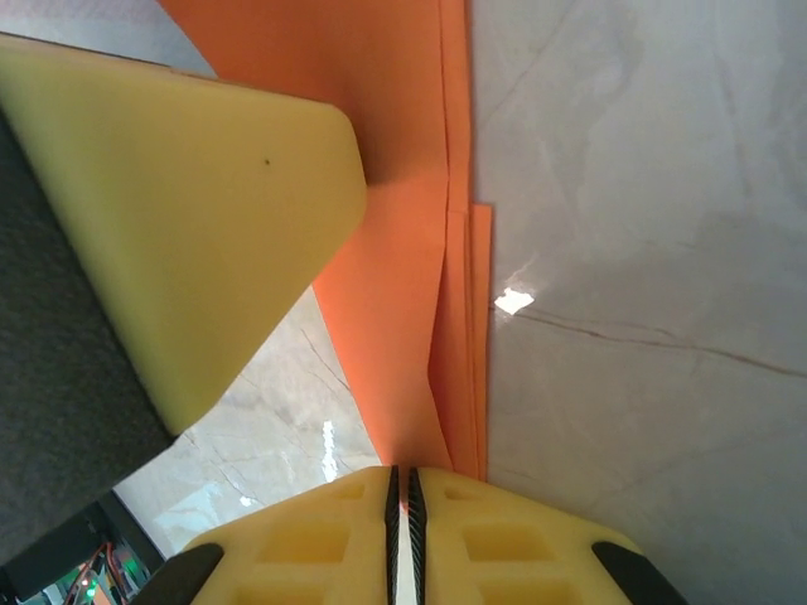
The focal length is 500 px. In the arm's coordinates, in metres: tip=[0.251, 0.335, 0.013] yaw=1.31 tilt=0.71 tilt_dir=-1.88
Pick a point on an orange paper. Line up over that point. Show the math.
Orange paper: at (391, 189)
Going straight down, the gripper lands at: (408, 488)
Gap right in the image: about -0.002 m
Gap up in the image: about 0.056 m
Image right, in the arm's axes = (cos(yaw), sin(yaw)) = (cos(1.31), sin(1.31)) = (0.258, 0.966)
Image up, in the arm's axes = (-sin(yaw), cos(yaw)) = (-0.966, 0.258)
Move = gap right * image right + gap up * image up = -0.002 * (0.258, 0.966) + 0.056 * (-0.966, 0.258) = (-0.055, 0.013) m
Target = tip + move = (0.251, 0.335) + (-0.055, 0.013) = (0.196, 0.348) m
Length of the move = sqrt((-0.055)^2 + 0.013^2) = 0.057 m
Lined up before the move (within 0.02 m)? 0.057 >= 0.02, so no
